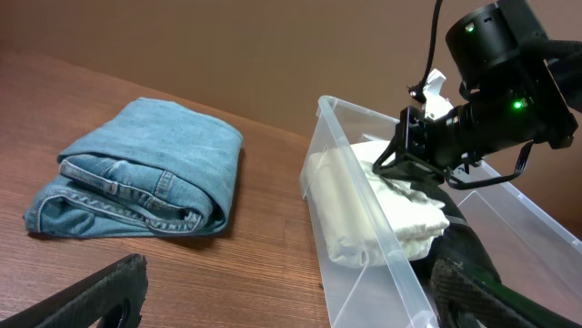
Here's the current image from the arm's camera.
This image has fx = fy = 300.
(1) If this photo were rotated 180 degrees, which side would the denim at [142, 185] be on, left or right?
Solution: right
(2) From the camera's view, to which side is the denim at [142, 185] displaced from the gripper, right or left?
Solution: left
